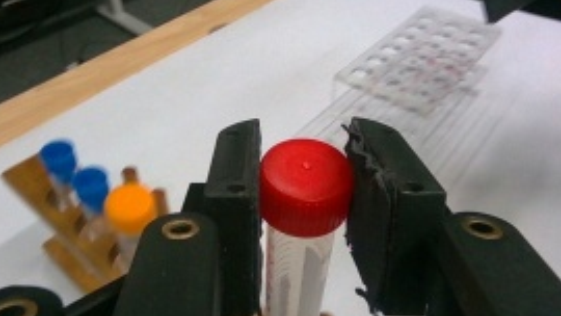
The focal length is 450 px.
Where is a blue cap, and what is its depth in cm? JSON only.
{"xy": [88, 181], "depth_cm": 21.0}
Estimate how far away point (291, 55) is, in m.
0.52
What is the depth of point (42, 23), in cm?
193.5
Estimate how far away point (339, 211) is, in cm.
9.2
